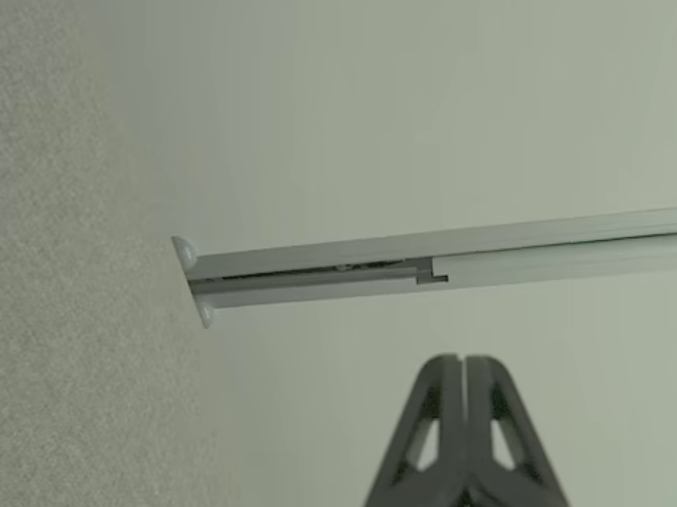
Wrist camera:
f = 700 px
How far does the camera sit from pixel (x=391, y=332)?
A) 74 cm B) 141 cm C) 269 cm D) 39 cm
A) 74 cm
Distance from camera to pixel (x=117, y=461): does it exceed 80 cm?
A) No B) Yes
A) No
What distance separates pixel (x=646, y=275) from the camera?
A) 66 cm B) 36 cm C) 223 cm D) 121 cm
A) 66 cm
the depth at pixel (x=556, y=190)?
A) 68 cm B) 41 cm
A) 68 cm
